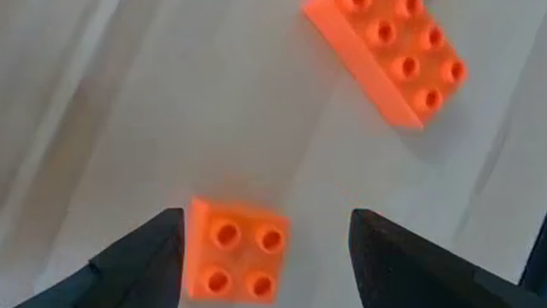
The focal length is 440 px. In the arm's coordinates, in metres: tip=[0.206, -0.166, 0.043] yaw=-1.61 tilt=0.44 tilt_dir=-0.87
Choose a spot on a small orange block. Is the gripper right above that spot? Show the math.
Small orange block: at (238, 233)
Spot straight below the gripper: (216, 200)
Offset right in the picture ~ 0.006 m
Offset up in the picture ~ -0.011 m
Picture right, in the arm's axes = (cos(yaw), sin(yaw)) = (cos(-1.61), sin(-1.61)) = (-0.039, -0.999)
Picture up, in the arm's axes = (-sin(yaw), cos(yaw)) = (0.999, -0.039)
Move = offset right * picture right + offset up * picture up = 0.006 * (-0.039, -0.999) + (-0.011) * (0.999, -0.039) = (-0.011, -0.006) m
New position = tip + move = (0.206, -0.166) + (-0.011, -0.006) = (0.195, -0.172) m
Length of the move = sqrt((-0.011)**2 + (-0.006)**2) = 0.013 m
Lined up (within 0.02 m)? 0.013 < 0.02, so yes
